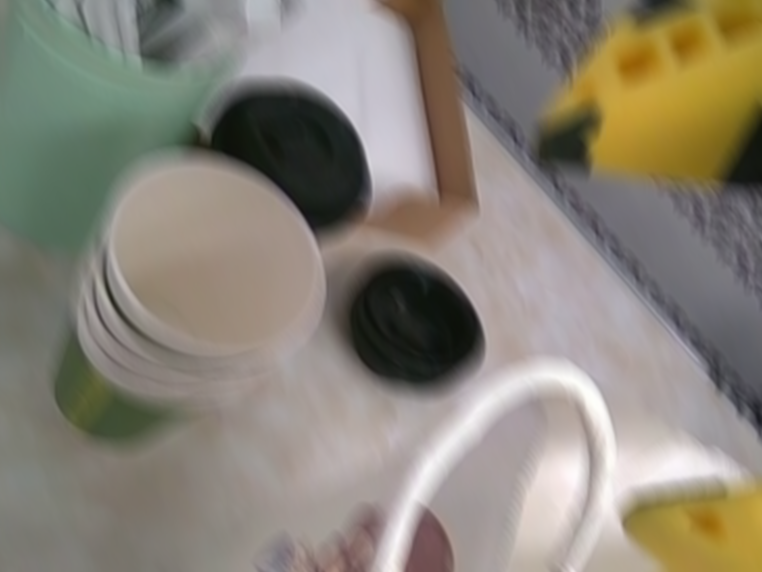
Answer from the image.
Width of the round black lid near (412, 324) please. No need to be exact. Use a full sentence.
The span of the round black lid near (412, 324) from edge to edge is 88 mm.

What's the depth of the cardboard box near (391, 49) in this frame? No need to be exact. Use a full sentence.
From the lens, the cardboard box near (391, 49) is about 648 mm away.

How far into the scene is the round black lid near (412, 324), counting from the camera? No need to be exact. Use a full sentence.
As far as I can tell, the round black lid near (412, 324) is 538 mm from the camera.

